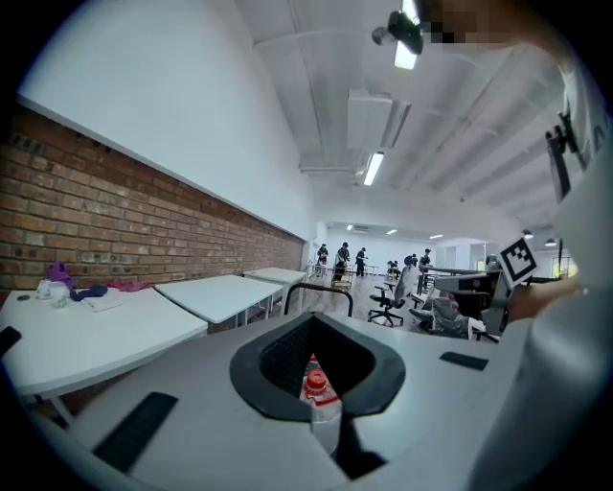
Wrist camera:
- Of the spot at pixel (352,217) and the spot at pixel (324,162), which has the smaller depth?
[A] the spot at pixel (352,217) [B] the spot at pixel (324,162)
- [B]
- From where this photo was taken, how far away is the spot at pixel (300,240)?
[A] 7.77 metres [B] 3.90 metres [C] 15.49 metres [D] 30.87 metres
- [B]
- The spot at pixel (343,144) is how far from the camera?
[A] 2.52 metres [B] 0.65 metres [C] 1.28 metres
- [A]
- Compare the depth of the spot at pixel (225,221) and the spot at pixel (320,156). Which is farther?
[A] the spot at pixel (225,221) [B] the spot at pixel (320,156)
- [B]
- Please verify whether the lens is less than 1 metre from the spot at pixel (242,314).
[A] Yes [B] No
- [B]
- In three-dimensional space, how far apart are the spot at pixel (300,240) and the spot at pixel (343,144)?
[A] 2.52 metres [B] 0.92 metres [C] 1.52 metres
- [A]
